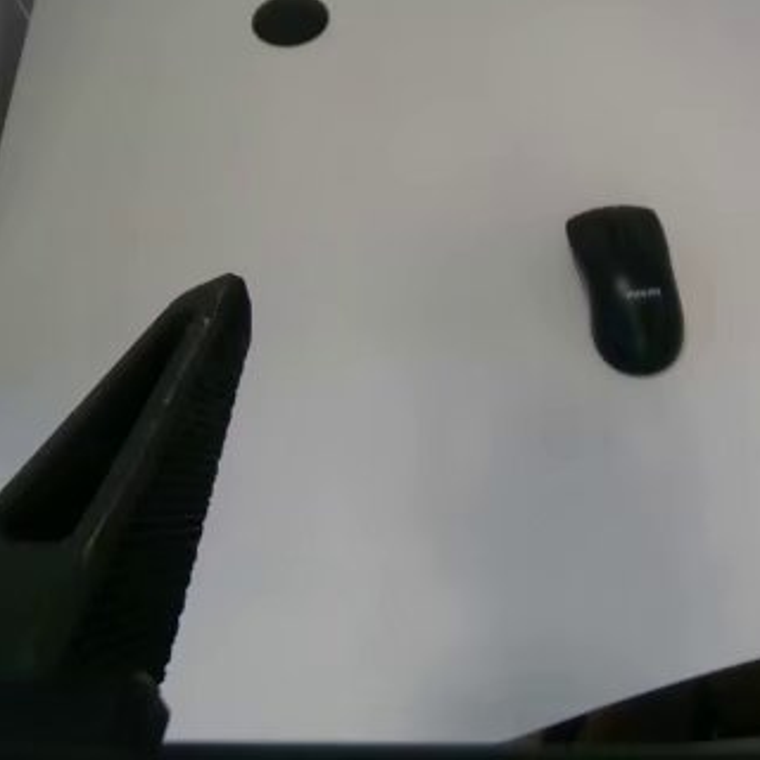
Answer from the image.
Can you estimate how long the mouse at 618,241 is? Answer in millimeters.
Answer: 106 millimeters
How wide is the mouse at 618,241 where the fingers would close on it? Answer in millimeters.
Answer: 49 millimeters
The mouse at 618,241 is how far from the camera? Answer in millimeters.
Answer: 460 millimeters
